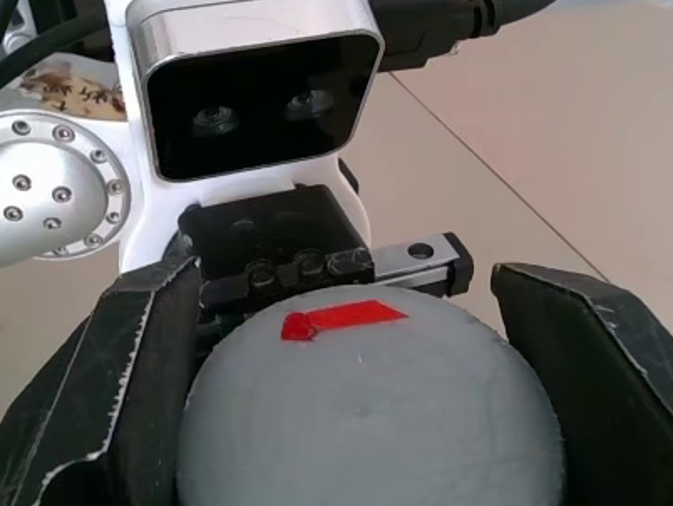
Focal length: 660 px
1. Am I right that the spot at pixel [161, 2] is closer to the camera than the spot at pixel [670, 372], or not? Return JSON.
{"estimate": false}
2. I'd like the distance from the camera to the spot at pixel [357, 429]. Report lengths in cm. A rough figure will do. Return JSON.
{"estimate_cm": 8}
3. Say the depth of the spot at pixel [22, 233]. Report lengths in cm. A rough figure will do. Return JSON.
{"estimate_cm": 21}
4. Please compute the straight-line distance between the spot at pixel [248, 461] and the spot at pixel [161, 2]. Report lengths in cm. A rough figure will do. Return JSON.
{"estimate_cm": 7}
